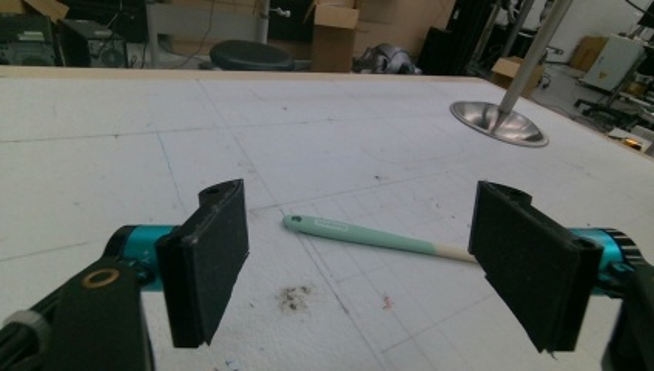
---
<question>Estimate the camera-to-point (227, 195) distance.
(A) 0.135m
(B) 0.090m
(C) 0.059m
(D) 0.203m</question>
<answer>(B) 0.090m</answer>
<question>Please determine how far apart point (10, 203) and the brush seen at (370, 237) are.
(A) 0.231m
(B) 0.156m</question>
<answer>(A) 0.231m</answer>
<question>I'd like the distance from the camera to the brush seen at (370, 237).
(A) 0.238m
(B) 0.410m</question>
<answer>(A) 0.238m</answer>
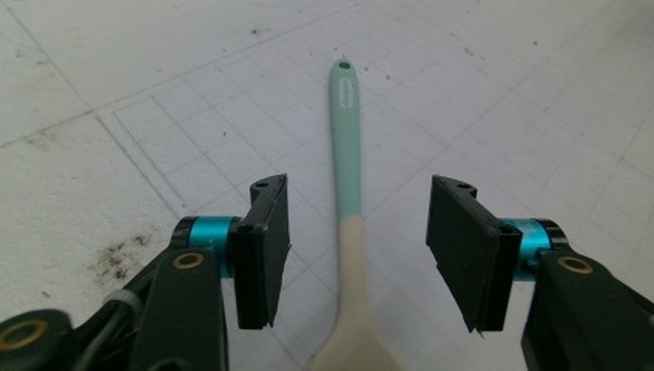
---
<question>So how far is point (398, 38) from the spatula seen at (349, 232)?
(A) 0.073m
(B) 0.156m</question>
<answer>(B) 0.156m</answer>
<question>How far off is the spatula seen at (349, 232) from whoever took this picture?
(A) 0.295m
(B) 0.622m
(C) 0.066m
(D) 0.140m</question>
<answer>(D) 0.140m</answer>
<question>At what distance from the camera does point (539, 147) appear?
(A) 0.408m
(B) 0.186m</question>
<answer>(B) 0.186m</answer>
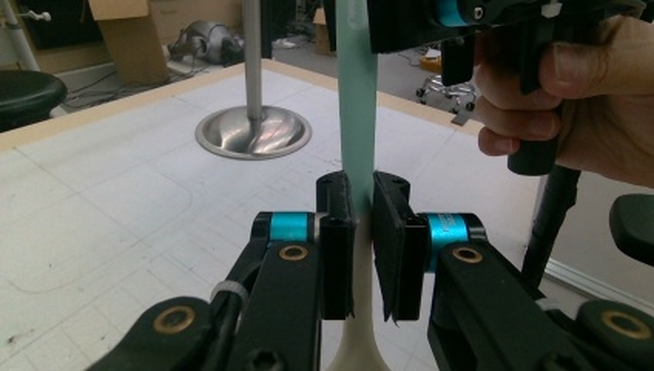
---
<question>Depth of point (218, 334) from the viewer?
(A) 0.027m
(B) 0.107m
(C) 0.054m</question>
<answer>(C) 0.054m</answer>
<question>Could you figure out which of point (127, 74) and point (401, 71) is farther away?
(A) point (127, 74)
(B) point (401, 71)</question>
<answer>(B) point (401, 71)</answer>
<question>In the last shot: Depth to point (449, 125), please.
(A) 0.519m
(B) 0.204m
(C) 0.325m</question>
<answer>(A) 0.519m</answer>
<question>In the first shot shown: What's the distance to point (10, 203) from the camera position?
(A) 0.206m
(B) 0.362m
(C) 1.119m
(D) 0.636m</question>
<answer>(A) 0.206m</answer>
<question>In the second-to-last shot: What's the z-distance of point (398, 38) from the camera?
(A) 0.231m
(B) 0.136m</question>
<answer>(A) 0.231m</answer>
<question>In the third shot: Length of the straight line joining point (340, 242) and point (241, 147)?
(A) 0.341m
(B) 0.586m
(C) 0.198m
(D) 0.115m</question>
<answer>(A) 0.341m</answer>
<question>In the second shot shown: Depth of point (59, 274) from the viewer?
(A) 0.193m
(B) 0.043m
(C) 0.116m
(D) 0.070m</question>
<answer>(C) 0.116m</answer>
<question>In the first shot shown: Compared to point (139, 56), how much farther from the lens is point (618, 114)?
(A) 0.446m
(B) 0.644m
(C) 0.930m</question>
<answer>(C) 0.930m</answer>
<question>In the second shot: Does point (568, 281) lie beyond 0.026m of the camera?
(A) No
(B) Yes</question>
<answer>(B) Yes</answer>
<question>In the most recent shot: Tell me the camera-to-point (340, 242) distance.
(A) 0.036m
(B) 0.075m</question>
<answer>(B) 0.075m</answer>
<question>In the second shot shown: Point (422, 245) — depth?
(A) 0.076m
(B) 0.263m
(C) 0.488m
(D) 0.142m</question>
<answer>(D) 0.142m</answer>
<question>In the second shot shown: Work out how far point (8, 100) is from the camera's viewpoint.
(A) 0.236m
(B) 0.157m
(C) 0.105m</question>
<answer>(B) 0.157m</answer>
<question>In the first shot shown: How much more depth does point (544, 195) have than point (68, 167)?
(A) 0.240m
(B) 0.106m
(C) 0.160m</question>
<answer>(B) 0.106m</answer>
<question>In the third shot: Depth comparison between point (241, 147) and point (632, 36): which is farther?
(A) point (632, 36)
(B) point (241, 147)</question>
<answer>(B) point (241, 147)</answer>
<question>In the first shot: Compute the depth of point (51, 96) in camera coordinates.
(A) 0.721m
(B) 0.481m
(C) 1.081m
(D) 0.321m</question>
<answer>(D) 0.321m</answer>
